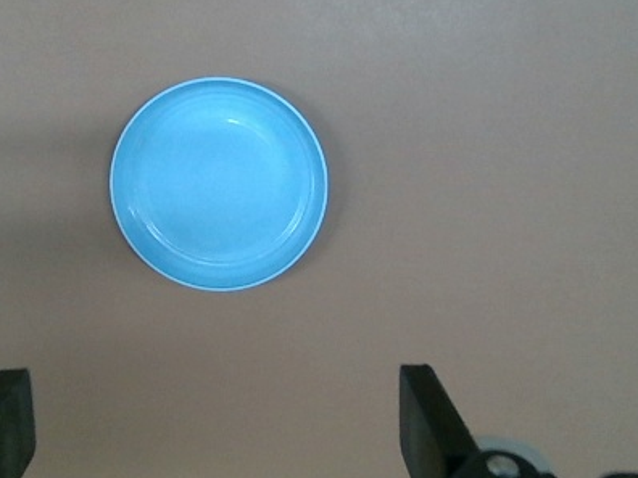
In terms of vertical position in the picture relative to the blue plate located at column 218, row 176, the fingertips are further down.
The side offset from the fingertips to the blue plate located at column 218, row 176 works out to 0.024 meters left.
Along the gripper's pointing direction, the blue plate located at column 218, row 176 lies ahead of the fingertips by 0.417 meters.
